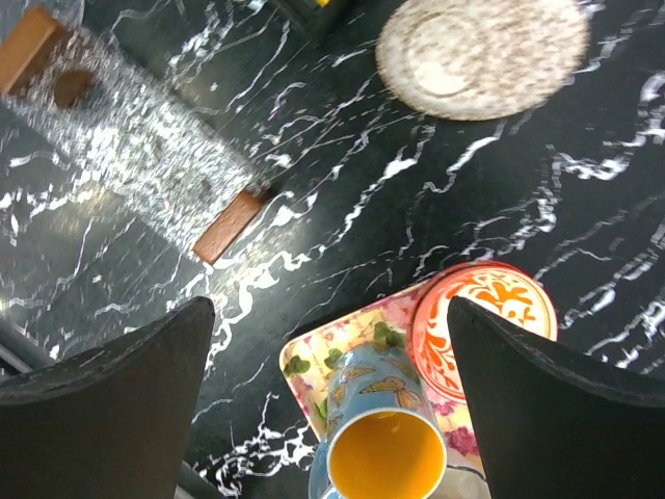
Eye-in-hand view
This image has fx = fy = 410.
hmm, the brown block located at <243, 208>... left of my hand or right?
=> left
From the tips of the fingers, how far forward along the approach axis is the brown block located at <243, 208>?
=> 125 millimeters
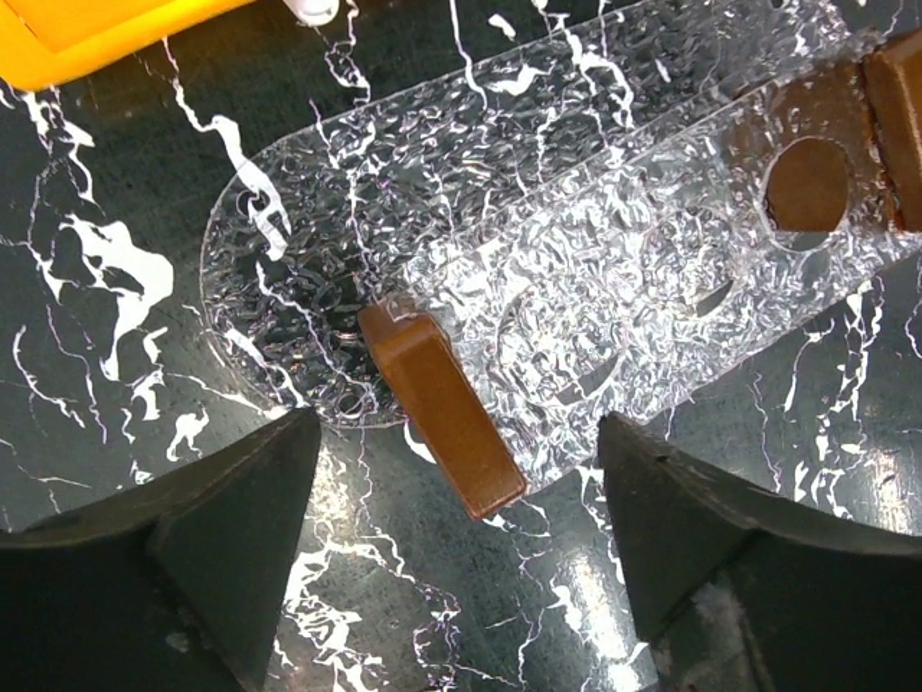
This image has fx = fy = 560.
hmm, the brown block located at <895, 65>... left of my hand or right?
=> right
From the tips of the fingers, how far forward along the approach axis is the yellow bin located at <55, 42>?
=> 79 millimeters
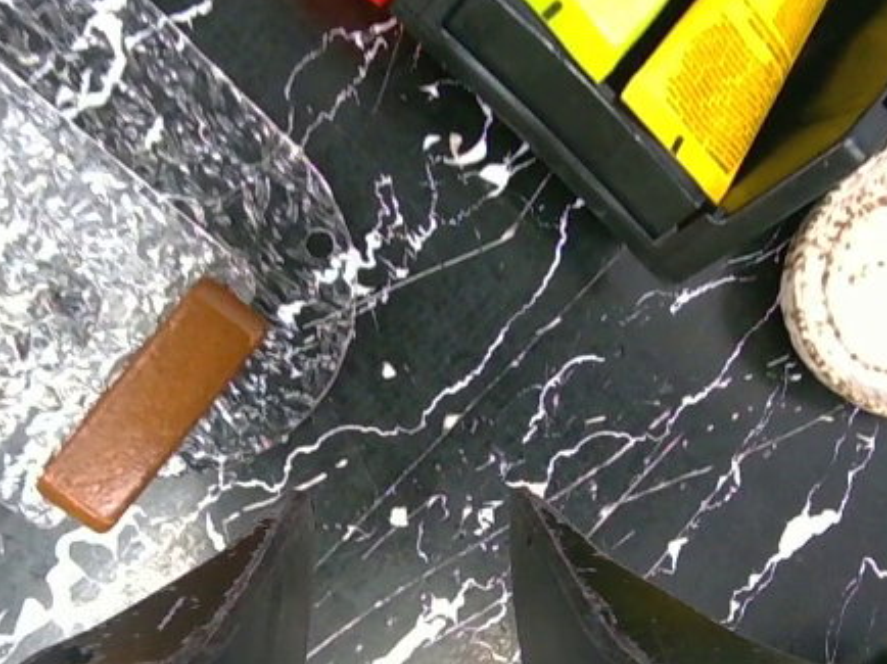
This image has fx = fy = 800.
hmm, the brown block... left of my hand or right?
=> left
From the tips of the fingers, how far forward along the approach axis is the stubby yellow toothpaste tube located at <706, 90>?
=> 139 millimeters
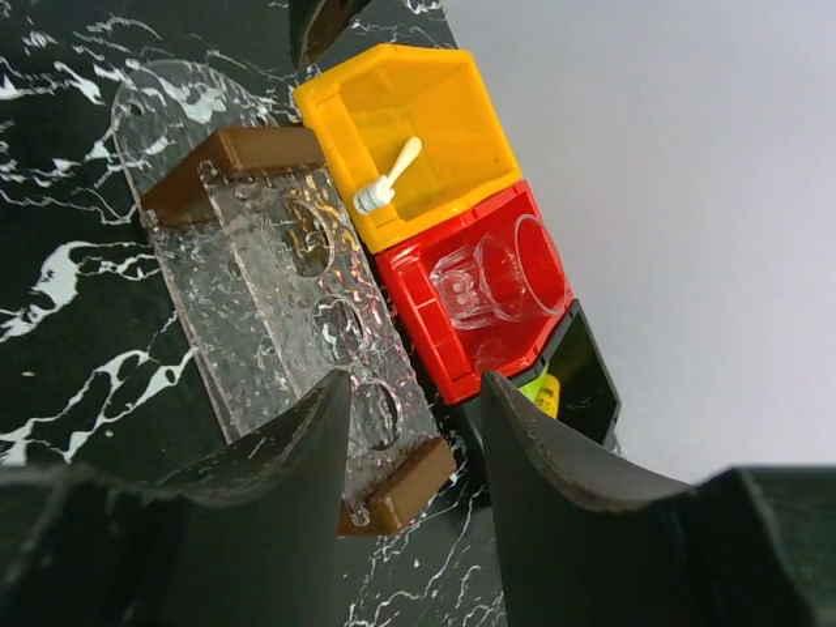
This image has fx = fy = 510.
hmm, the yellow bin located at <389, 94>... left of my hand or right?
=> left
From the tips of the fingers, how far forward along the approach axis is the yellow bin?
=> 329 millimeters
